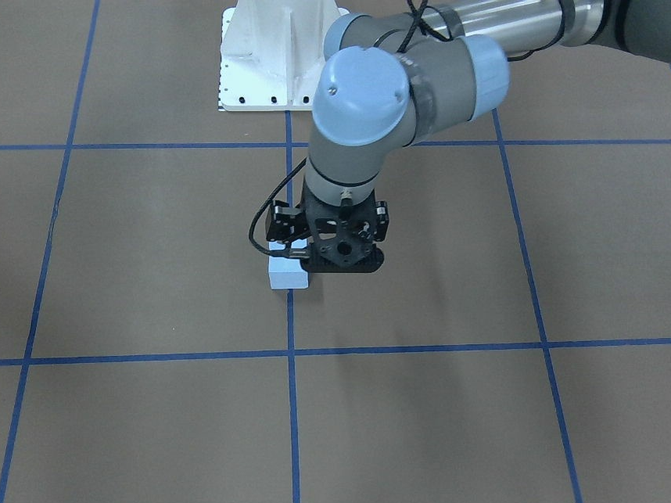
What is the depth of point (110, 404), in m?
0.788
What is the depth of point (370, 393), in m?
0.814
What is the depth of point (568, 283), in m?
0.912
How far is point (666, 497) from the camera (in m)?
0.774
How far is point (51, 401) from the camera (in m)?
0.786
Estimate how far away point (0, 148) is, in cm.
96.3
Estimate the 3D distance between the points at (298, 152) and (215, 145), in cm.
15.2
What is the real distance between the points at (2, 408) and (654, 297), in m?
1.039
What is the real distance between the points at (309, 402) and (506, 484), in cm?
30.5
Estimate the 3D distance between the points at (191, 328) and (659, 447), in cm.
72.8
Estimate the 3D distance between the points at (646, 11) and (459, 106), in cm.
35.6
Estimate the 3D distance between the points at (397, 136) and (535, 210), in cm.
58.0
